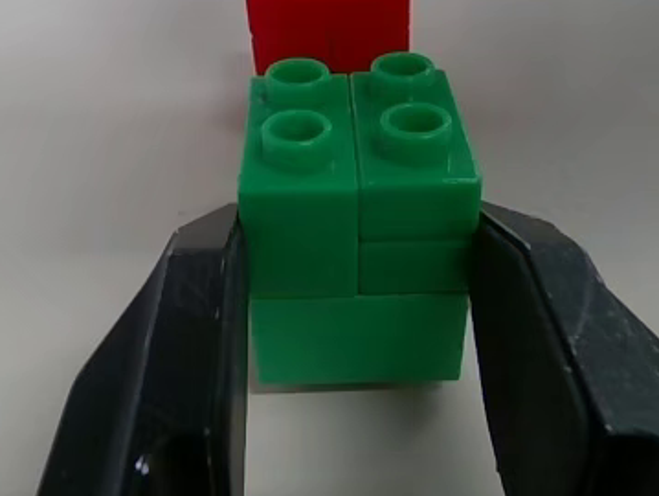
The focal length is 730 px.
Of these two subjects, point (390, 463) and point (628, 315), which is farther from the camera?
point (390, 463)

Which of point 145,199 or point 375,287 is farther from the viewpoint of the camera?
point 145,199

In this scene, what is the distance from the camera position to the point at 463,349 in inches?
4.25

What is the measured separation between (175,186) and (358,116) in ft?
0.167

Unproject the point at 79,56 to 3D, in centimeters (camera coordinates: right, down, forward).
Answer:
(-6.3, -4.8, 17.7)

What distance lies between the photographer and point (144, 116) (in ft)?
0.518

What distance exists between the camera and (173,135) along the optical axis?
0.500ft

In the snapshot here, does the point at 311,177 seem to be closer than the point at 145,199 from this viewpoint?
Yes

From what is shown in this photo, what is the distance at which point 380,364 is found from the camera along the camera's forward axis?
0.106 m

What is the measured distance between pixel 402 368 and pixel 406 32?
2.95 inches

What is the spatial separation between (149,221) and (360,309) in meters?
0.046

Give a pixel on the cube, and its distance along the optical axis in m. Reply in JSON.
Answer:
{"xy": [369, 191], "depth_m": 0.090}

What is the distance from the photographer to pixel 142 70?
6.71 inches

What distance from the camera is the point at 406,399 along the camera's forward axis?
0.106 metres

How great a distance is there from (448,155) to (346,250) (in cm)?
1.8

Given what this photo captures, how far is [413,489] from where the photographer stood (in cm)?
9.2

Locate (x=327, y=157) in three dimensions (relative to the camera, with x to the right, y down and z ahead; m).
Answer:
(0.000, -0.012, 0.092)

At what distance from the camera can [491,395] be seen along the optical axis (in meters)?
0.097
